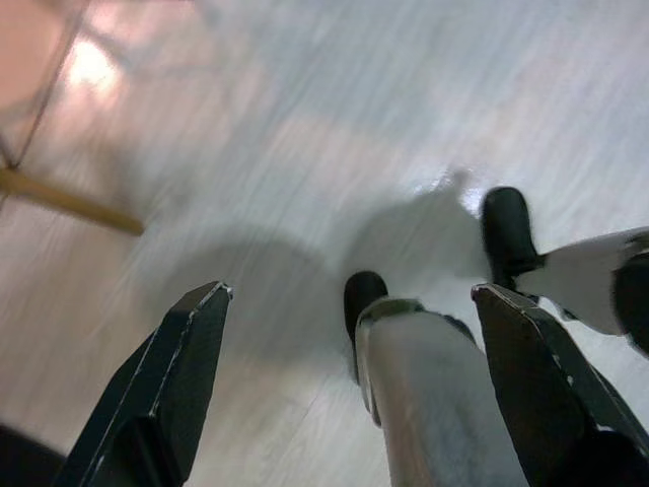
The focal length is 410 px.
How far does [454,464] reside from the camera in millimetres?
134

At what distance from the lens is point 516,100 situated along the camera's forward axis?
59.9 cm

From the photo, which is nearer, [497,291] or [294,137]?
[497,291]

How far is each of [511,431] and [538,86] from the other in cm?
63.1

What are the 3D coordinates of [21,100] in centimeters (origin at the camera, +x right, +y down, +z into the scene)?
(-46.5, -21.1, 62.8)

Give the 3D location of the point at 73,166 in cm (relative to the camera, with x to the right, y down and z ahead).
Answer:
(-38.4, -11.0, 62.5)

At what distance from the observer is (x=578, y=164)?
1.990 feet

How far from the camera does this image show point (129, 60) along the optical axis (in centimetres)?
61.3

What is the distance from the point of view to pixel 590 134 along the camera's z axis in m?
0.602

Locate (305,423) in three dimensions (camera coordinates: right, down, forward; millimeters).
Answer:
(-33, 290, 647)

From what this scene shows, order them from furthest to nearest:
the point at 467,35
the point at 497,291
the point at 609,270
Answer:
the point at 467,35 → the point at 609,270 → the point at 497,291

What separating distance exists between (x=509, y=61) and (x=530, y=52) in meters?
0.033

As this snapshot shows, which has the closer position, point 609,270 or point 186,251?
point 609,270

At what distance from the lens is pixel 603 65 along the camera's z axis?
59.2 cm

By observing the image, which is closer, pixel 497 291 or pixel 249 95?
pixel 497 291

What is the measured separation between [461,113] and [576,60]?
179 mm

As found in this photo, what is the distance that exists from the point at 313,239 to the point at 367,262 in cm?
8.8

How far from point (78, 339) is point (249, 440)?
0.312 meters

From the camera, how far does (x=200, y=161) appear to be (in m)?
0.618

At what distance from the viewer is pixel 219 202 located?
0.622 m

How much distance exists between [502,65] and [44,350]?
2.691ft

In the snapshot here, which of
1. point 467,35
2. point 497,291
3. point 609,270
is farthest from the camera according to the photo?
point 467,35

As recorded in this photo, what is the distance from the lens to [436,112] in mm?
603
